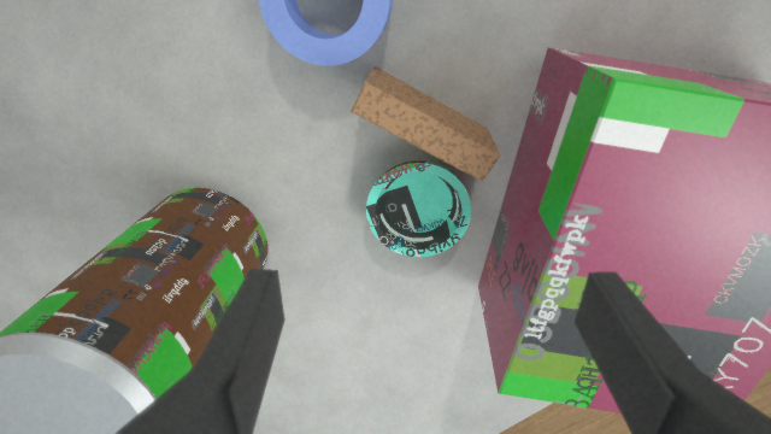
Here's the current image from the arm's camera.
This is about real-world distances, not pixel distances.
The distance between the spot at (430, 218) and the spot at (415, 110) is 0.076 m.
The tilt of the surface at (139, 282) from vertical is 0 degrees.
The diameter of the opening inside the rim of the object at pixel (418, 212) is 0.043 m.
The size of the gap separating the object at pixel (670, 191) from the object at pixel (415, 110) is 0.017 m.
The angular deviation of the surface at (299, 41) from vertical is 90 degrees.
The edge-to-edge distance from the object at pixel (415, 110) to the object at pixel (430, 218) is 0.010 m.
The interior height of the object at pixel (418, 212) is 0.011 m.
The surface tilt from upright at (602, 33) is 90 degrees.
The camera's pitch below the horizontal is 63 degrees.
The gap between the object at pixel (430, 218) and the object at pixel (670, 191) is 0.017 m.
